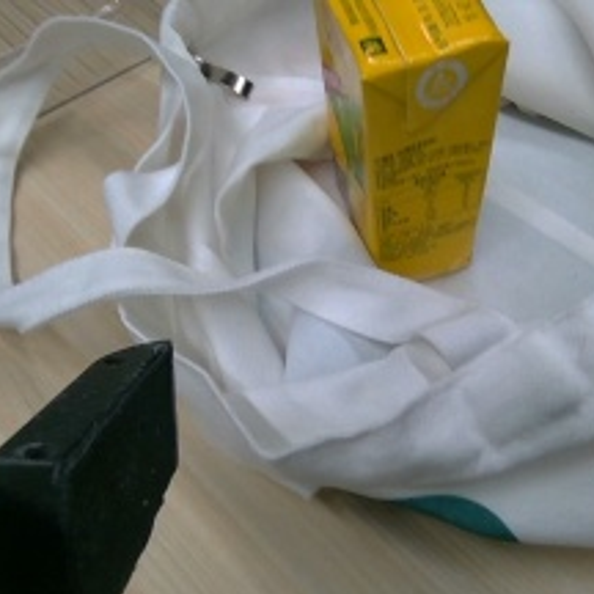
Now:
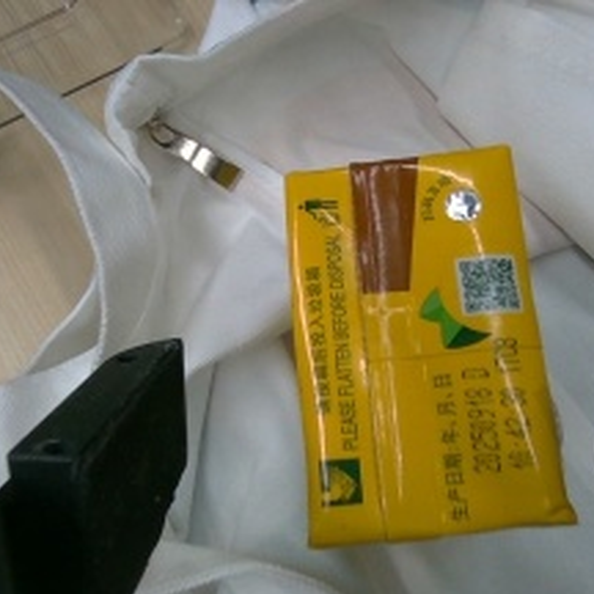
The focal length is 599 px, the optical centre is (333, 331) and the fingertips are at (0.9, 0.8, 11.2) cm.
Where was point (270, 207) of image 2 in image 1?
[279, 98]
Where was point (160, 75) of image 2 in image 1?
[196, 6]
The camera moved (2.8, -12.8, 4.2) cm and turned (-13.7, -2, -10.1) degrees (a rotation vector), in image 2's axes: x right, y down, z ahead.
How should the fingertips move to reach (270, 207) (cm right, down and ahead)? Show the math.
Match in image 1: (279, 98)
Lens distortion: small
With the camera's turn undone = (279, 98) rotated by (13.7, 2, 10.1) degrees = (355, -92)
Disparity in y = -92 - 207 = -299 px
Pixels from centre = -92 - 331 = -423 px
Depth = (focal length × move down - pixels from centre × move ahead) / disparity = (599 × (-12.8) - (-423) × 4.2) / (-299) = (-7667.2 - (-1776.6)) / (-299) = -5890.6 / (-299) = 19.7 cm
Right of the camera = (x - centre x) × depth / focal length = (270 - 333) × 19.7 / 599 = -2.1 cm
Down from the camera = (y - centre y) × depth / focal length = (207 - 331) × 19.7 / 599 = -4.1 cm
From the fingertips = (right, down, depth) - fingertips = (-2.1, -4.1, 19.7) - (0.9, 0.8, 11.2) = (-3.0, -4.9, 8.5) cm
Would the fingertips close on that exact spot? no
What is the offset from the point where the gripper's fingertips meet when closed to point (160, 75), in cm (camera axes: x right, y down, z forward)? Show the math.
Match in image 1: (196, 6)
Lens distortion: small
With the camera's turn undone = (196, 6) rotated by (13.7, 2, 10.1) degrees = (278, -231)
Disparity in y = -231 - 75 = -306 px
Pixels from centre = -231 - 331 = -562 px
Depth = (focal length × move down - pixels from centre × move ahead) / disparity = (599 × (-12.8) - (-562) × 4.2) / (-306) = (-7667.2 - (-2360.4)) / (-306) = -5306.8 / (-306) = 17.3 cm
Right of the camera = (x - centre x) × depth / focal length = (160 - 333) × 17.3 / 599 = -5.0 cm
Down from the camera = (y - centre y) × depth / focal length = (75 - 331) × 17.3 / 599 = -7.4 cm
From the fingertips = (right, down, depth) - fingertips = (-5.0, -7.4, 17.3) - (0.9, 0.8, 11.2) = (-5.9, -8.2, 6.1) cm
Would the fingertips close on that exact spot? no
